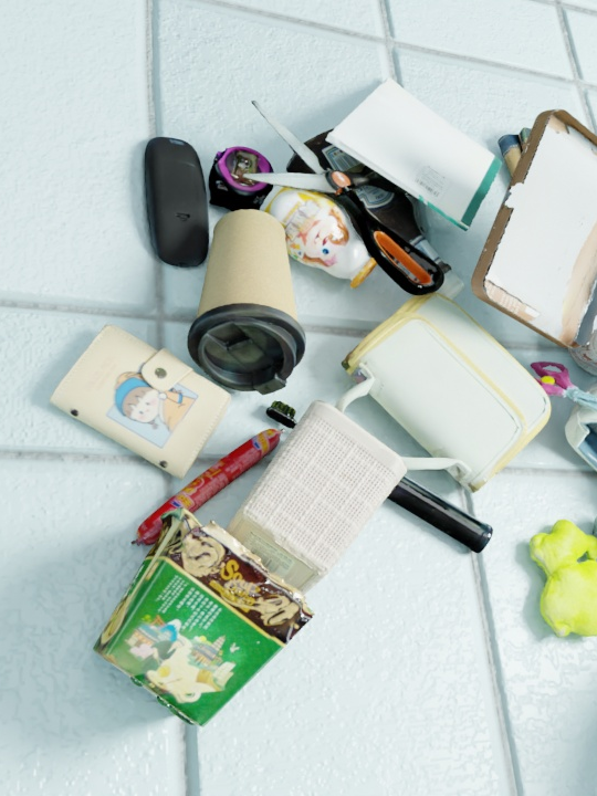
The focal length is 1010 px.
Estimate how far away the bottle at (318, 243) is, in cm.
89.8
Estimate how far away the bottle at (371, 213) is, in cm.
94.8
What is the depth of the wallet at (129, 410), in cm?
78.4
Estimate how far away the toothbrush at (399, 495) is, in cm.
83.8
